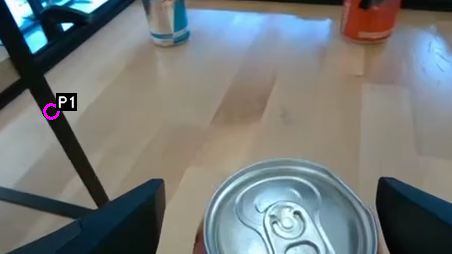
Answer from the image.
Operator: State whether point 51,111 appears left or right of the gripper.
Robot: Left.
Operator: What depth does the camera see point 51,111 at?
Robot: 17.9 cm.
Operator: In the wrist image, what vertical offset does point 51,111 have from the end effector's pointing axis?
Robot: Up 0.6 cm.
